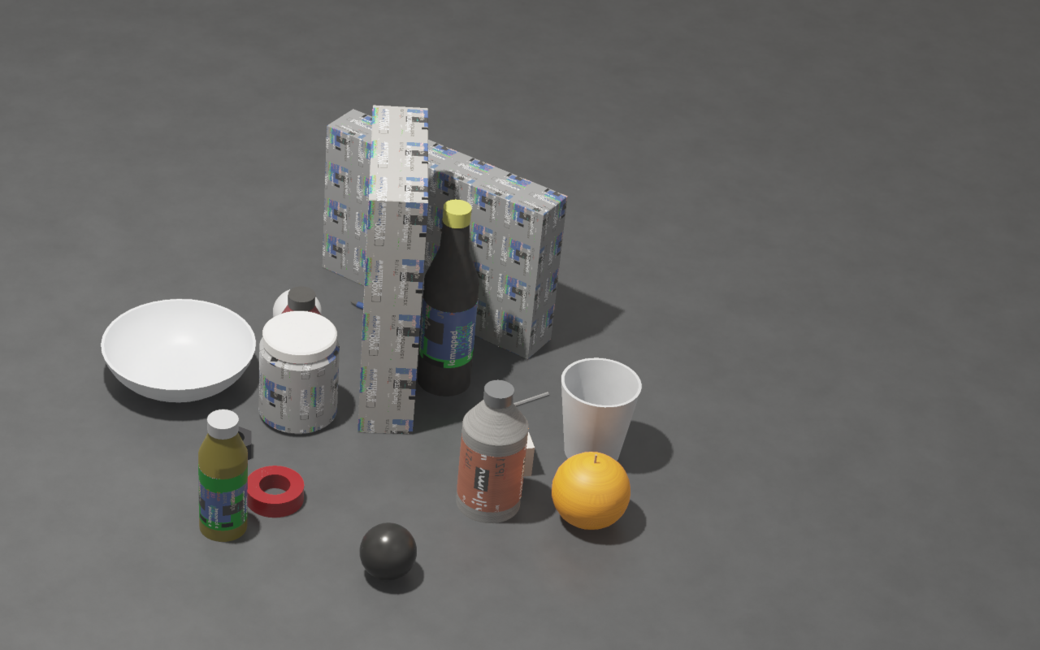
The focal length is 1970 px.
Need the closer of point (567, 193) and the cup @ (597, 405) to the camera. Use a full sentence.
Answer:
Between point (567, 193) and the cup @ (597, 405), the one more in the foreground is the cup @ (597, 405).
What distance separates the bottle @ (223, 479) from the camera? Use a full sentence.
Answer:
The camera sees the bottle @ (223, 479) at a depth of 192 cm.
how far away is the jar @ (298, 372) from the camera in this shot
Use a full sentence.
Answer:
The distance from the camera to the jar @ (298, 372) is 206 cm.
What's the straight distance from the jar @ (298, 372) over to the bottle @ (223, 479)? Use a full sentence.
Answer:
A string stretched from the jar @ (298, 372) to the bottle @ (223, 479) would measure 18 cm.
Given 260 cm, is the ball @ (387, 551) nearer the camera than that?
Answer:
yes
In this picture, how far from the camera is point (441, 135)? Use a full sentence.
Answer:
The z-distance from the camera to point (441, 135) is 266 cm.
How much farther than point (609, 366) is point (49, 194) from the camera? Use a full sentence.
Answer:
Measured from the camera, point (49, 194) sits behind point (609, 366) by 34 cm.
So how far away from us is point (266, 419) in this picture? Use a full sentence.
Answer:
Looking through the camera, point (266, 419) is about 212 cm away.
